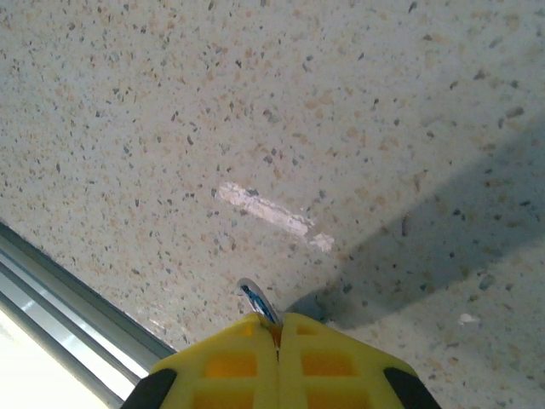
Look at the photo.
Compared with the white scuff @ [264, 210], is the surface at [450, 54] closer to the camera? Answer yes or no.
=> yes
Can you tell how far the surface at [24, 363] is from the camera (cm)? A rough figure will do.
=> ~27 cm
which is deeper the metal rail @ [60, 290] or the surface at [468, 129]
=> the metal rail @ [60, 290]
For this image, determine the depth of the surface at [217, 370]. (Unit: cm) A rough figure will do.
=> ~7 cm
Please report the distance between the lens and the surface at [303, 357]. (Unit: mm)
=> ~70 mm
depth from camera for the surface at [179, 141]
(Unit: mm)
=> ~136 mm
